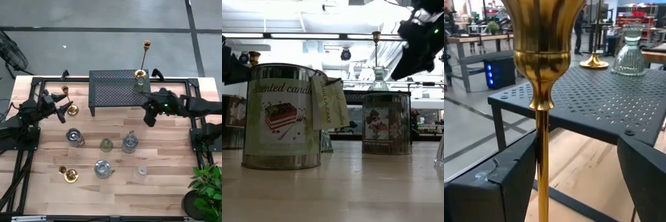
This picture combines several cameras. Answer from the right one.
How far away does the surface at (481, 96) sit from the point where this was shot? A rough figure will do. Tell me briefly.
From where the picture was taken, the surface at (481, 96) is about 3.1 metres away.

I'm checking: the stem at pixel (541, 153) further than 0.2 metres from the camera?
No

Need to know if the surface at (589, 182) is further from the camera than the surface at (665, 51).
No

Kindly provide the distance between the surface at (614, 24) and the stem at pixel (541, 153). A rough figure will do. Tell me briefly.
The distance of the surface at (614, 24) from the stem at pixel (541, 153) is about 5.1 metres.

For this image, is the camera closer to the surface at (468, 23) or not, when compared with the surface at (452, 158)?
No

